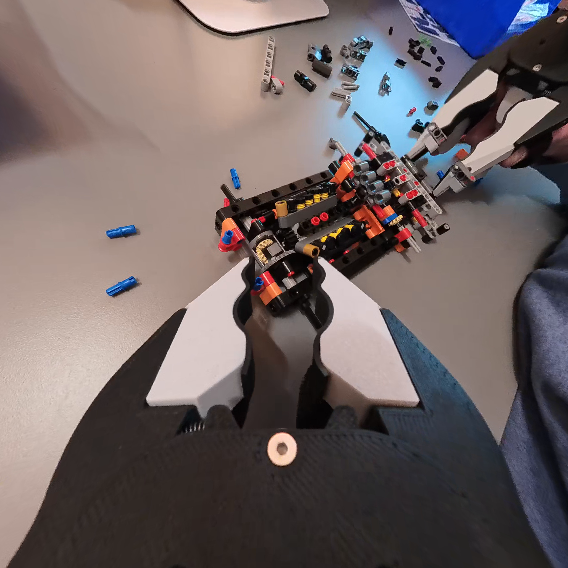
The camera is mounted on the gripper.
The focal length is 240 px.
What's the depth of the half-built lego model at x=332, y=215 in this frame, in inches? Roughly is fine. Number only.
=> 7
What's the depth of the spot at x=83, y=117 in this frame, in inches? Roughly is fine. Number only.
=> 7
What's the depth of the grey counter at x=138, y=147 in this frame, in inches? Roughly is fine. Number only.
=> 7
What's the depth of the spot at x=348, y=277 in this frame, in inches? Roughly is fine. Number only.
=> 8
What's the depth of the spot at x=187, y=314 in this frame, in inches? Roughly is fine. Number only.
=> 4
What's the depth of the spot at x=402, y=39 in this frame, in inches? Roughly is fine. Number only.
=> 16
